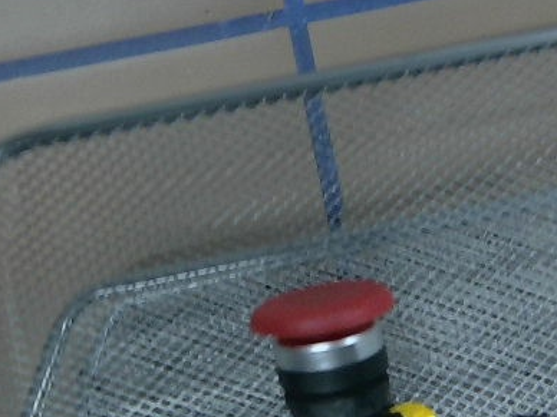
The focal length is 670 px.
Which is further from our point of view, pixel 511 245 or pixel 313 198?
pixel 313 198

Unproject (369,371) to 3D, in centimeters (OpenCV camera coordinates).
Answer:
(2.8, 5.0, 20.3)

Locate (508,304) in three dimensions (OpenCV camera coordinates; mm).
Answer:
(111, 46, 320)

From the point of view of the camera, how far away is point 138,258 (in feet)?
1.13

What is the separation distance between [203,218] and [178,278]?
0.114 ft

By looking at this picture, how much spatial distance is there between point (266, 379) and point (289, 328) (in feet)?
0.42

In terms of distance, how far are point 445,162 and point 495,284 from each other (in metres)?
0.07

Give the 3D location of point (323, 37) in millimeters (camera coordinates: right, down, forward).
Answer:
(24, -90, 349)

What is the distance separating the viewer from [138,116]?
0.19 meters

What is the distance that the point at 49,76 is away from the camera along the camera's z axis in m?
0.35

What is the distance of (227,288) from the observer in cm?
33.2

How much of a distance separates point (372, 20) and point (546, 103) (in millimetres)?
102

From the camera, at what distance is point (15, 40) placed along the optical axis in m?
0.34

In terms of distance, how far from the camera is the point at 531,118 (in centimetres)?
35.1

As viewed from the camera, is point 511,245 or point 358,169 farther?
point 358,169

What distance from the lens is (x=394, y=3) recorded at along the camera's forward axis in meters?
0.35

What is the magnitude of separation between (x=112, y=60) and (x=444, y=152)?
17.9 cm

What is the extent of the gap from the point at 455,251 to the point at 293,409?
147 millimetres

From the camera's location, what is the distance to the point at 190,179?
0.35 m

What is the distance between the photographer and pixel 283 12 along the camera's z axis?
0.35 m

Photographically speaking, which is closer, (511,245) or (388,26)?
(511,245)
